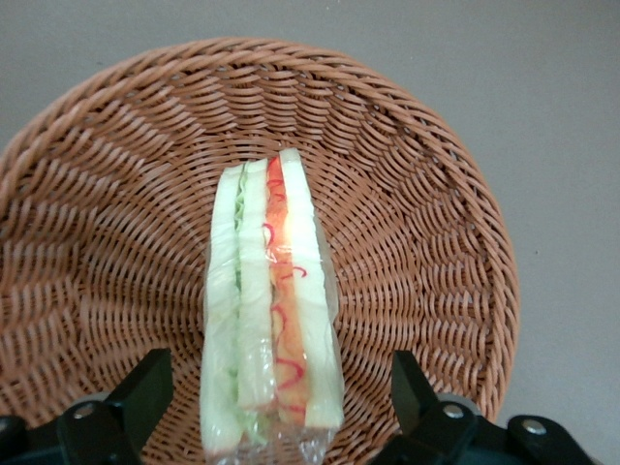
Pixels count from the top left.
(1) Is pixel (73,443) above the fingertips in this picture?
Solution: No
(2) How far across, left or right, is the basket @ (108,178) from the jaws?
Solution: Left: 106 mm
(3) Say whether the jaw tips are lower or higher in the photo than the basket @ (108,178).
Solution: Lower
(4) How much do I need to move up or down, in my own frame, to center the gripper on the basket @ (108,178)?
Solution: Up: 77 mm
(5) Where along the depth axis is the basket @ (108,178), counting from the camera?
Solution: About 217 mm
